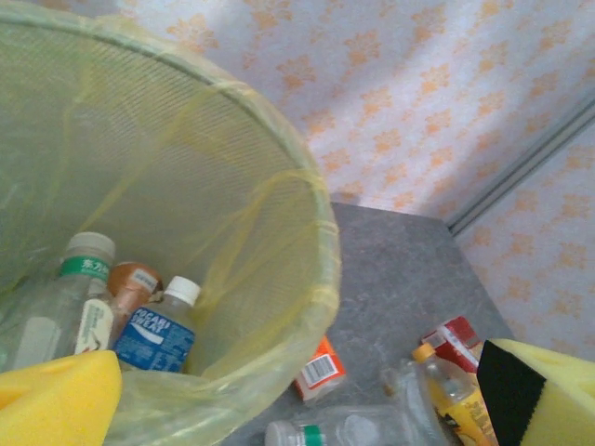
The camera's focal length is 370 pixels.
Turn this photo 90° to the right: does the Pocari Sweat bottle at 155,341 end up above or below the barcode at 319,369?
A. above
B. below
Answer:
A
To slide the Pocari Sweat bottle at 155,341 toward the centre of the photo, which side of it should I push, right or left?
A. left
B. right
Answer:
A
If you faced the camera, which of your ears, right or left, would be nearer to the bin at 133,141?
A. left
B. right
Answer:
B
